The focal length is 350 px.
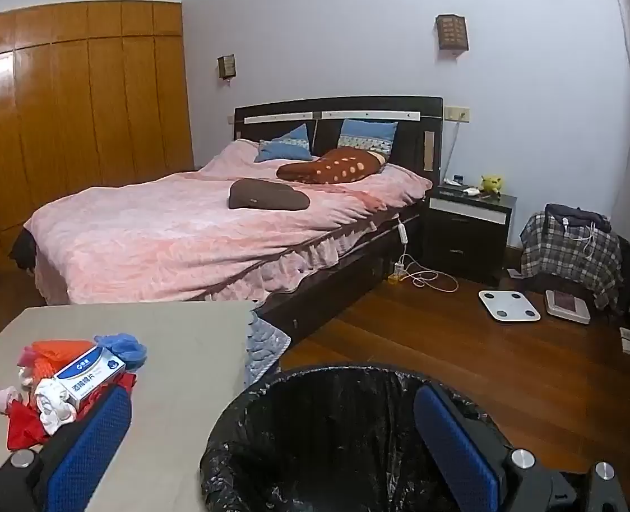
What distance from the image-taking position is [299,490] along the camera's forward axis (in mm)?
372

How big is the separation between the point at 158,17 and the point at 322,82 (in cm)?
216.8

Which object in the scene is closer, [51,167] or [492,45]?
[492,45]

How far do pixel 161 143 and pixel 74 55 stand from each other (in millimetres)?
1418

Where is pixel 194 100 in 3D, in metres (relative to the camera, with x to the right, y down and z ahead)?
(-1.280, -1.764, 3.383)

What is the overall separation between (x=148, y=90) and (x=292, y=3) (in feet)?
5.730

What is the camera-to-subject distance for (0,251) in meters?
2.195

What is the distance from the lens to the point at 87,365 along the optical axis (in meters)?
0.377

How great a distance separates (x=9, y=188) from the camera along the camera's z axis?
2099mm

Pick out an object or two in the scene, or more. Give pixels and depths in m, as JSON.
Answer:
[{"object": "black-lined bin", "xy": [344, 485], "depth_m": 0.391}]

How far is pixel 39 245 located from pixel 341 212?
1.293 metres

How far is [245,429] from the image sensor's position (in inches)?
13.38

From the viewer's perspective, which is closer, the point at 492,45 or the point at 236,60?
the point at 492,45

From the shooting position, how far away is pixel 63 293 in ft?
3.247

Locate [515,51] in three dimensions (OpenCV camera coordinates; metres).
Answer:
(1.241, -1.252, 1.541)

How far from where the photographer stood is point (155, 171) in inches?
131.52

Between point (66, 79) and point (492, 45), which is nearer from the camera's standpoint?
point (492, 45)

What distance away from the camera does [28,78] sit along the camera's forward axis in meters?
1.956
